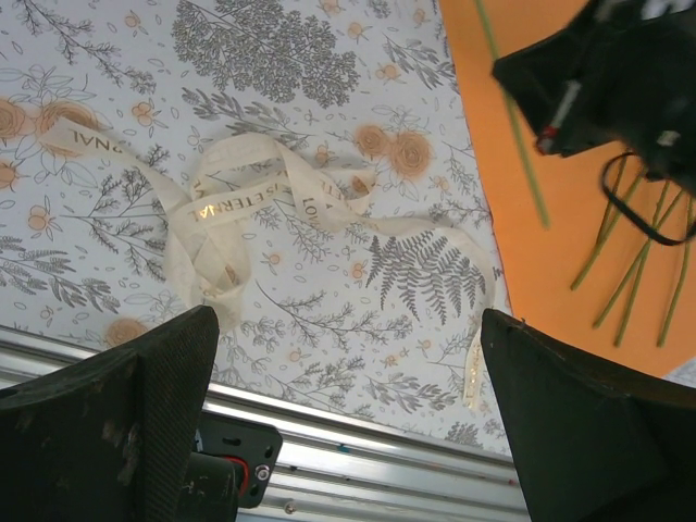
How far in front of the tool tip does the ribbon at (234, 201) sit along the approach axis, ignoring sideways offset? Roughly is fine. 7 in ahead.
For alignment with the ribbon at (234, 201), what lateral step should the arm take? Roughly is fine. I'd say 4 in to the left.
